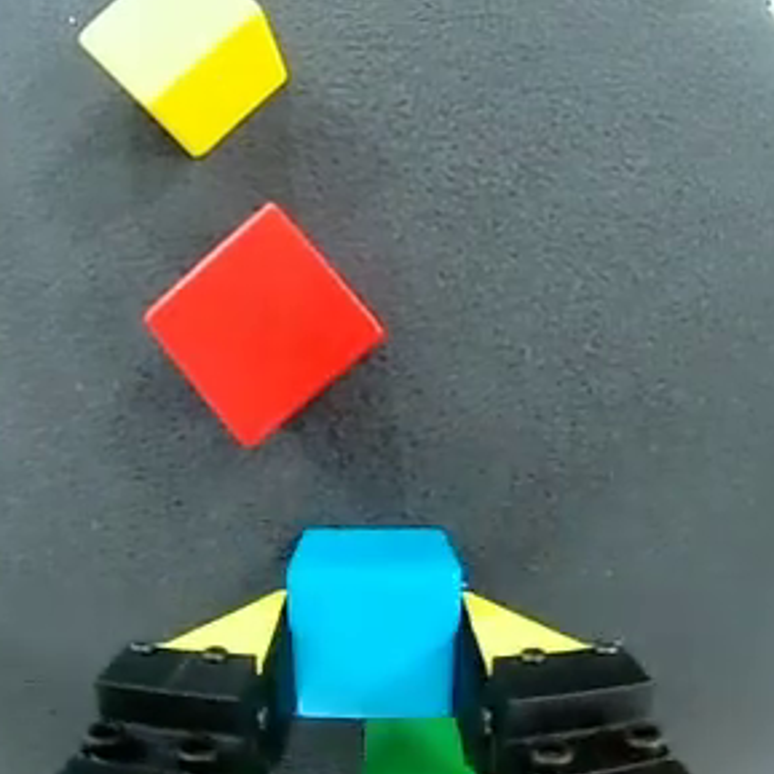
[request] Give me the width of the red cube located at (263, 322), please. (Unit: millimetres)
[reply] ~30 mm
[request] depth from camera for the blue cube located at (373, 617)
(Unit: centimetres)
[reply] ~9.5 cm
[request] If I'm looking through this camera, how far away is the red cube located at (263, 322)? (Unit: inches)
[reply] ~3.5 in
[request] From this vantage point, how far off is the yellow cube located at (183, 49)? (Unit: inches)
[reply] ~3.5 in
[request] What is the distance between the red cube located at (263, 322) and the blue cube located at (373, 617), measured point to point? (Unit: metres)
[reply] ~0.055 m
